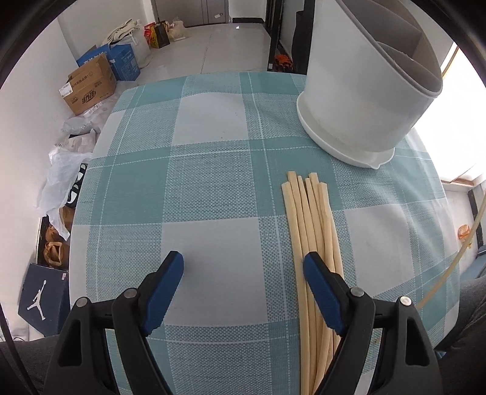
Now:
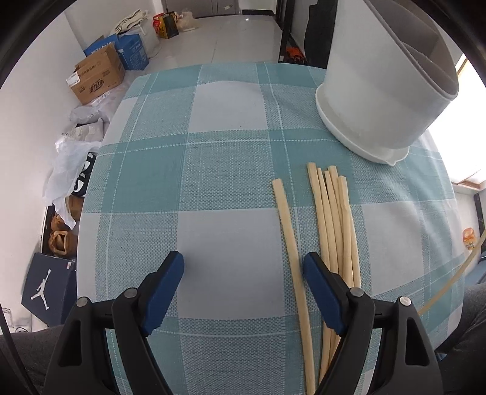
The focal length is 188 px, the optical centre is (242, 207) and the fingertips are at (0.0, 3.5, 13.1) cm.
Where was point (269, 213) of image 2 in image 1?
[249, 222]
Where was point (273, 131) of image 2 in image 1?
[253, 141]
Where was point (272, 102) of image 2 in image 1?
[253, 112]
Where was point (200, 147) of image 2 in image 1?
[182, 160]
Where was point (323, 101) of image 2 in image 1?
[303, 108]
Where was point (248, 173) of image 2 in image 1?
[229, 183]
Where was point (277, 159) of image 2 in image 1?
[257, 169]
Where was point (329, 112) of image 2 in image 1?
[309, 119]
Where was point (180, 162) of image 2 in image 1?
[164, 174]
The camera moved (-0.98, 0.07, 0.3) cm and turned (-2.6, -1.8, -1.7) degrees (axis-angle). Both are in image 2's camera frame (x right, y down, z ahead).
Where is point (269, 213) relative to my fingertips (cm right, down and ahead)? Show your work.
In image 1: (249, 222)
Lens distortion: small
Corrected for the turn = (249, 222) rotated by (2.6, 1.8, 1.7) degrees = (255, 214)
Disparity in x = 255 - 269 = -14 px
Pixels from centre = 255 - 242 = 13 px
Depth = (focal length · move right - pixels from centre · move ahead) / disparity = (188 · (-0.98) - 13 · 0.3) / (-14) = (-184.24 - 3.9) / (-14) = -188.14 / (-14) = 13.4 cm
Right of the camera = (x - centre x) · depth / focal length = (269 - 242) · 13.4 / 188 = 1.9 cm
Down from the camera = (y - centre y) · depth / focal length = (213 - 207) · 13.4 / 188 = 0.4 cm
Offset = (right, down, depth) - fingertips = (1.9, 0.4, 13.4) - (0.0, 3.5, 13.1) = (1.9, -3.1, 0.3) cm
Between the fingers? no
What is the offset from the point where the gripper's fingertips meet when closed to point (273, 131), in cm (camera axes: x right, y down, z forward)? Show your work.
In image 1: (253, 141)
Lens distortion: too large to triangulate
Estimated depth ≈ 15.0 cm
Right of the camera ≈ 2.6 cm
Down from the camera ≈ -6.5 cm
Offset = (right, down, depth) - fingertips = (2.6, -6.5, 15.0) - (0.0, 3.5, 13.1) = (2.6, -10.0, 1.9) cm
Between the fingers? no
